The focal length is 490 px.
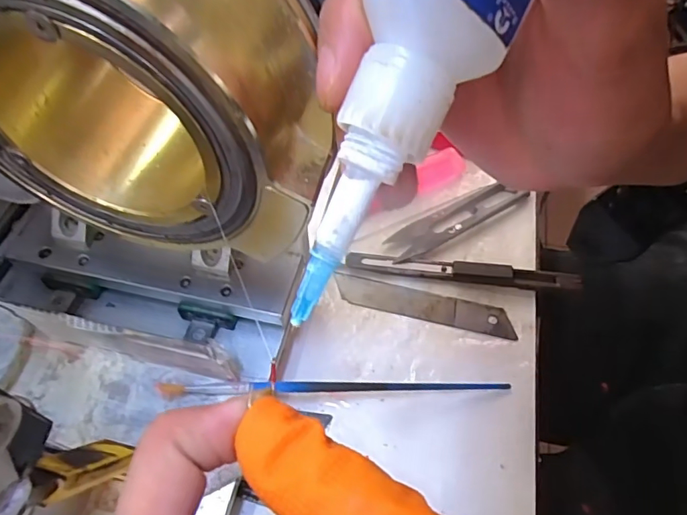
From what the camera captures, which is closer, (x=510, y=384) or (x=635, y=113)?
(x=635, y=113)

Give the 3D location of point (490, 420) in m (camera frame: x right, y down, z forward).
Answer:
(0.071, 0.079, 0.238)

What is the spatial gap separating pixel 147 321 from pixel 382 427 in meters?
0.125

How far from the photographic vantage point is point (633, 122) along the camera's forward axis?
0.430ft

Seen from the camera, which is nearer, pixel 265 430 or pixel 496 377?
pixel 265 430

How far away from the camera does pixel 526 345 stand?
0.259m

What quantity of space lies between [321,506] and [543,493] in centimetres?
31.6

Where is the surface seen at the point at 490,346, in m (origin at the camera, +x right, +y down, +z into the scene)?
(0.077, 0.047, 0.259)

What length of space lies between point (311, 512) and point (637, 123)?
0.125 metres

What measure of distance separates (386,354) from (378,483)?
160 mm

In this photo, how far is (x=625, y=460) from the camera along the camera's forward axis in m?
0.332

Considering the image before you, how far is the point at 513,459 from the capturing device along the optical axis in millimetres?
226

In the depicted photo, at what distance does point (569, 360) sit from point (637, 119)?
306 millimetres

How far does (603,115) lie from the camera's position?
0.424ft

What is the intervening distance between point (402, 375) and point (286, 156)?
145mm

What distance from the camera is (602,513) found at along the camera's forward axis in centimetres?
32.6

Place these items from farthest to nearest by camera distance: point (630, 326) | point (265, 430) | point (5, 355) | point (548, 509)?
point (630, 326)
point (548, 509)
point (5, 355)
point (265, 430)

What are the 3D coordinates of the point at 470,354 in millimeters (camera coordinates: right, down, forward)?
(66, 50, 257)

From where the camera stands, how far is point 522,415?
238 mm

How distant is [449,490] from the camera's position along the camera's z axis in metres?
0.219

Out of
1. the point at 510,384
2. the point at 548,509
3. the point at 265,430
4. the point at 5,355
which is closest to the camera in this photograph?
the point at 265,430

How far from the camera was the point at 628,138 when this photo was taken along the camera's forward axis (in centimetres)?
13.5

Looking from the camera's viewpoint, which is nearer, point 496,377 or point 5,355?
point 5,355
